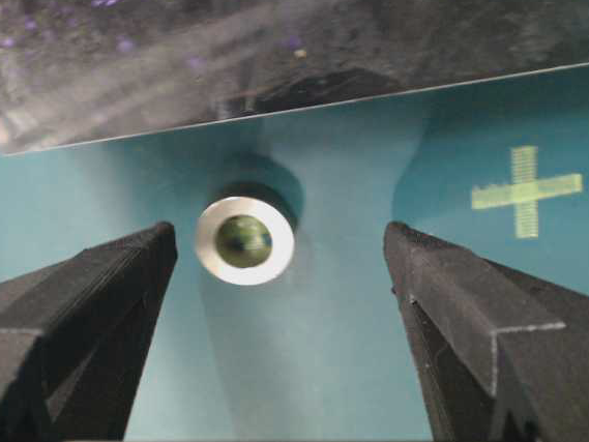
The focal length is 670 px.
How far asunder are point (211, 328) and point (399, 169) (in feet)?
0.23

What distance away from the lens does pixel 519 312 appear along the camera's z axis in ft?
0.32

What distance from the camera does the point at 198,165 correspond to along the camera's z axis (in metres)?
0.17

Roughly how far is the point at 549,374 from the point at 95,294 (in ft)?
0.23

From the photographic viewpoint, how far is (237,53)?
5.34 inches

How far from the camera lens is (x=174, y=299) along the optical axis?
0.620ft

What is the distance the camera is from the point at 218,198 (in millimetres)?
175

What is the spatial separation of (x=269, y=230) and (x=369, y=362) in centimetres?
5.4

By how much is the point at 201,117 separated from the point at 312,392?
0.10m

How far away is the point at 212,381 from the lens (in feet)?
0.66

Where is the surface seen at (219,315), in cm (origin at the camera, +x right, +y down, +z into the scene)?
(-2.1, 2.7, 19.0)

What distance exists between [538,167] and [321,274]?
62mm

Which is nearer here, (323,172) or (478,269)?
(478,269)

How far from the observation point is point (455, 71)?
13.5 cm

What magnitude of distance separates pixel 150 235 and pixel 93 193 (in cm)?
4.3

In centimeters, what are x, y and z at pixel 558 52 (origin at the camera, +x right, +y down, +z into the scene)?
(5.2, -3.3, 13.3)

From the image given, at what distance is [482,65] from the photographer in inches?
5.30

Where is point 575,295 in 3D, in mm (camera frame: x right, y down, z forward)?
(43, 11, 103)

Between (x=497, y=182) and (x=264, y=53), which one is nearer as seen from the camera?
(x=264, y=53)

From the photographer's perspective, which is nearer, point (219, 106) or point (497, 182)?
point (219, 106)

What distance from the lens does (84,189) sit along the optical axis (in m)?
0.18

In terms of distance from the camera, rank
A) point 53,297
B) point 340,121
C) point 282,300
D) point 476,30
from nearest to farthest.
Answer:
point 53,297, point 476,30, point 340,121, point 282,300

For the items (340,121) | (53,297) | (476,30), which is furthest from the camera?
(340,121)
